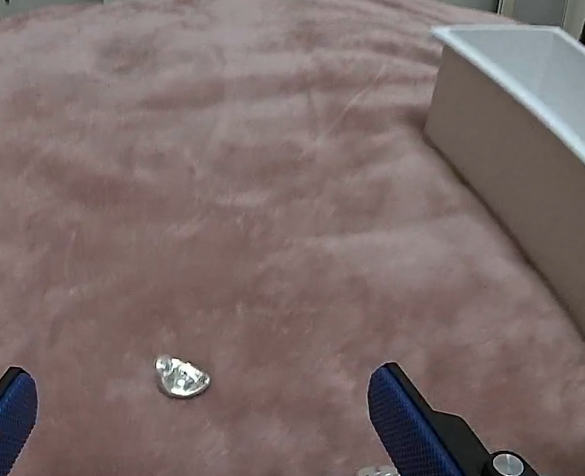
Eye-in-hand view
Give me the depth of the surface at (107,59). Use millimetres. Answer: Maybe 398 millimetres.
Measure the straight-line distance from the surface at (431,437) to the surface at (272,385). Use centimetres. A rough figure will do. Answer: Straight line: 14 centimetres.
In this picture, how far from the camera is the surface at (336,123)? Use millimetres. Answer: Close to 358 millimetres.
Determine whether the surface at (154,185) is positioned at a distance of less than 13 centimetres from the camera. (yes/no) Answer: no
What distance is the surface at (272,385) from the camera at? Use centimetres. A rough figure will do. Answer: The camera is 22 centimetres from the surface at (272,385).
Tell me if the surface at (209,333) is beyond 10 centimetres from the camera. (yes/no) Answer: yes
